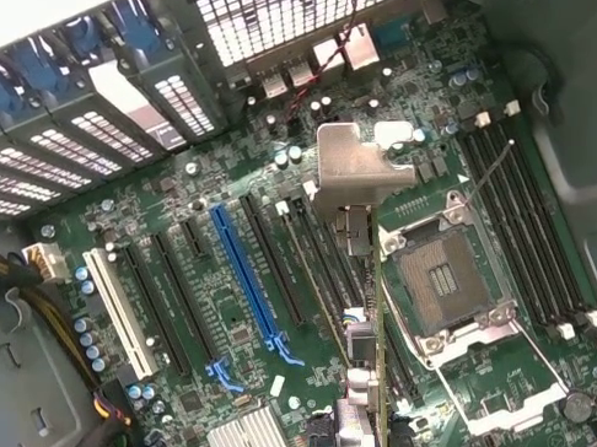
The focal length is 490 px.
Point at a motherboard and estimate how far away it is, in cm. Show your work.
Pixel: (215, 295)
Endpoints: (127, 389), (556, 203)
Apparent size = √((556 - 127)² + (389 - 203)²) = 468 px
True size ≈ 30.3 cm
Depth = focal length · true size / apparent size = 490 · 30.3 / 468 = 31.7 cm
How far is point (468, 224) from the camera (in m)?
0.314
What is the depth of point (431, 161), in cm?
31.2
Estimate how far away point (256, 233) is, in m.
0.307
